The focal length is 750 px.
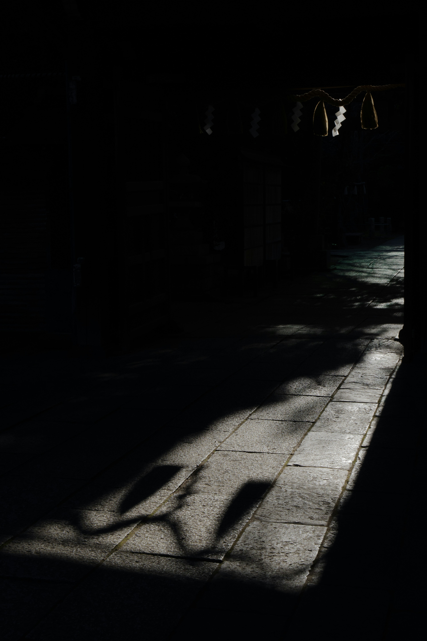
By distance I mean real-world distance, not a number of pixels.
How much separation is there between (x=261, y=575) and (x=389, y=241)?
30.1m

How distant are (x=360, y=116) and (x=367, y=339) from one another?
4.67 meters

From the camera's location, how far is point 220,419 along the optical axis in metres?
5.73

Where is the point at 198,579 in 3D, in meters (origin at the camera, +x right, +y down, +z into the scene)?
(-0.06, 1.10, 3.19)

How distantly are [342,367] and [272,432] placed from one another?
2.45m

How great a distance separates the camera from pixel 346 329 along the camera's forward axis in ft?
32.6

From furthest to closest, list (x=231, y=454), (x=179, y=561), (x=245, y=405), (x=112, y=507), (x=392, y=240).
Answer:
(x=392, y=240)
(x=245, y=405)
(x=231, y=454)
(x=112, y=507)
(x=179, y=561)

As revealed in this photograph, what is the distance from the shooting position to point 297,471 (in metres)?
4.52

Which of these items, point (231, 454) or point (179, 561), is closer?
point (179, 561)

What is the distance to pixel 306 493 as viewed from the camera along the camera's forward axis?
4141 millimetres

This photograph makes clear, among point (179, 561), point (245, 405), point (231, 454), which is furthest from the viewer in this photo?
point (245, 405)

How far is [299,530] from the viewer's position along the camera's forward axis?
144 inches

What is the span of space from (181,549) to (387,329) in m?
6.96

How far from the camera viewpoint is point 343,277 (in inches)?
679

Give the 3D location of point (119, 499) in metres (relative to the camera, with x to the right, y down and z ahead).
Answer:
(-0.52, 0.99, 4.14)

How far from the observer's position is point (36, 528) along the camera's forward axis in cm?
375

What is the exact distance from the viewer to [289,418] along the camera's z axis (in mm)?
5746

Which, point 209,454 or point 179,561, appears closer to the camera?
point 179,561

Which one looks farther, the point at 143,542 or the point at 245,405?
the point at 245,405

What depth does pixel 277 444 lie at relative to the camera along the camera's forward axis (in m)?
5.09

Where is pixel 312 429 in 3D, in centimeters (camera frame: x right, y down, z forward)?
(72, 79, 545)

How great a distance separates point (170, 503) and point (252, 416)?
1.85m

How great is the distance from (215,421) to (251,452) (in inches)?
31.8
